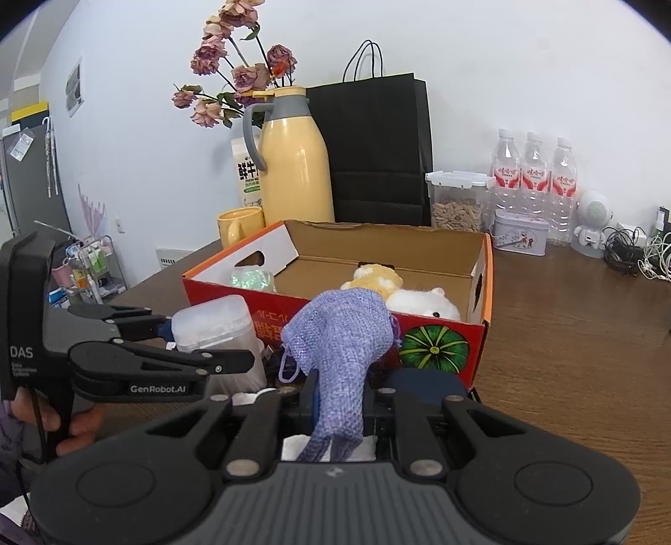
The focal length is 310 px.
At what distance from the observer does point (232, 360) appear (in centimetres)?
21.8

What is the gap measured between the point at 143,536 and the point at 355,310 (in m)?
0.124

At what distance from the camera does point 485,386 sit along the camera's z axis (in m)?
0.250

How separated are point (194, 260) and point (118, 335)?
0.474 meters

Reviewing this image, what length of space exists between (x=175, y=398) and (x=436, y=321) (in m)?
0.189

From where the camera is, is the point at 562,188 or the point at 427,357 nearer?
the point at 427,357

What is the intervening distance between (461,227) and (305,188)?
0.973ft

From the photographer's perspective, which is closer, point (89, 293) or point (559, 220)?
point (559, 220)

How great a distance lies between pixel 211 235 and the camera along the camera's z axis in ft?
3.531

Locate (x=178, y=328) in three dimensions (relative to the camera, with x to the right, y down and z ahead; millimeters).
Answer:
(-128, 21, 230)

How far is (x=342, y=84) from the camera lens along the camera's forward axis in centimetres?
53.0

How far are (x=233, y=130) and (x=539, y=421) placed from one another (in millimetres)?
1002

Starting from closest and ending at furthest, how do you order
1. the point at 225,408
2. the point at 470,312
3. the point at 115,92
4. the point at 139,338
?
the point at 225,408 < the point at 139,338 < the point at 470,312 < the point at 115,92

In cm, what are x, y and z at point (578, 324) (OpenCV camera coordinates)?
(30.5, 2.7, 30.5)

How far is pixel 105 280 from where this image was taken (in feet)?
5.419

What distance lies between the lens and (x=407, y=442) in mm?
67

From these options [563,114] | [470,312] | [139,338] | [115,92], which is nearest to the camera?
[139,338]

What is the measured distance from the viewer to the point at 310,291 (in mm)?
436

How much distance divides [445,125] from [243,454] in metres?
0.703

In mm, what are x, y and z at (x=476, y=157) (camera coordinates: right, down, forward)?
(301, -313, 570)

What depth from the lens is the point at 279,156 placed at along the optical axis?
0.506m

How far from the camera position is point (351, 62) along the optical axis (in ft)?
1.874

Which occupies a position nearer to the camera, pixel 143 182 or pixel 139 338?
pixel 139 338
